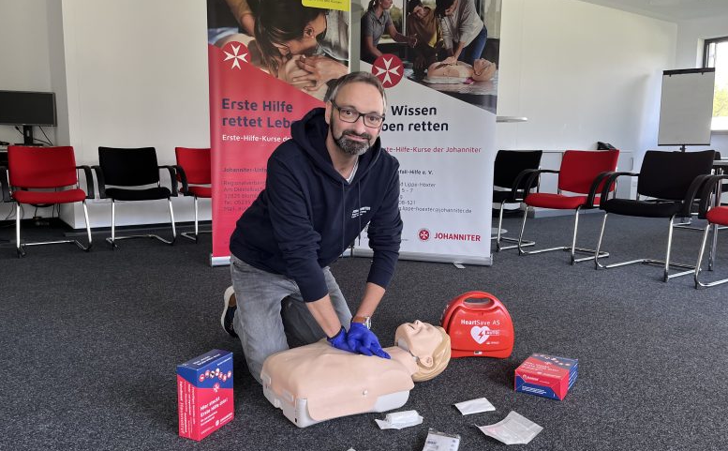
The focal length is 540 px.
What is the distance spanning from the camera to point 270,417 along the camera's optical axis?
67.4 inches

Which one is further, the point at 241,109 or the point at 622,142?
the point at 622,142

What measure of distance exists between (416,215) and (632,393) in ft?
7.76

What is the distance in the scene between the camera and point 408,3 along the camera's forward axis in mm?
3931

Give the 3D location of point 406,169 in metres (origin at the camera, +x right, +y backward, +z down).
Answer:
(0.32, -4.07, -0.43)

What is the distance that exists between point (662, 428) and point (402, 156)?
2727mm

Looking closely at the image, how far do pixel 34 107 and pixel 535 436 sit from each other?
18.1ft

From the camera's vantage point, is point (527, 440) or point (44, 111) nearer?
point (527, 440)

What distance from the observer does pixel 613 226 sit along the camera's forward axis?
6304 mm

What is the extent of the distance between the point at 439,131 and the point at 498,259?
3.76 feet

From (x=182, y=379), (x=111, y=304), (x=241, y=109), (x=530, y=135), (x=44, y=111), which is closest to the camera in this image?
(x=182, y=379)

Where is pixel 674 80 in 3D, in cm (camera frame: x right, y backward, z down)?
(469, -810, -220)

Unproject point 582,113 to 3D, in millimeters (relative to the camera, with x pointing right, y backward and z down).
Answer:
(3159, -7753, -1614)

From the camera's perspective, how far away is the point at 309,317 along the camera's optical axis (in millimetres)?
2039

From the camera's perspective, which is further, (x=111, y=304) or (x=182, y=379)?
(x=111, y=304)

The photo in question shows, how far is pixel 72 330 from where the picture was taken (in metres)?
2.50

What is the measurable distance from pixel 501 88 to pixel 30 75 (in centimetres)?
539

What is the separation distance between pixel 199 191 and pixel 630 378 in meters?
3.97

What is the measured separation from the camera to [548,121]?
7427mm

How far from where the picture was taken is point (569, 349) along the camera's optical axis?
2350mm

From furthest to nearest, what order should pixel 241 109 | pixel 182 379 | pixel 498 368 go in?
1. pixel 241 109
2. pixel 498 368
3. pixel 182 379

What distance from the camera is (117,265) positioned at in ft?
12.8

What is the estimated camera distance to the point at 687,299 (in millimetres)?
3208
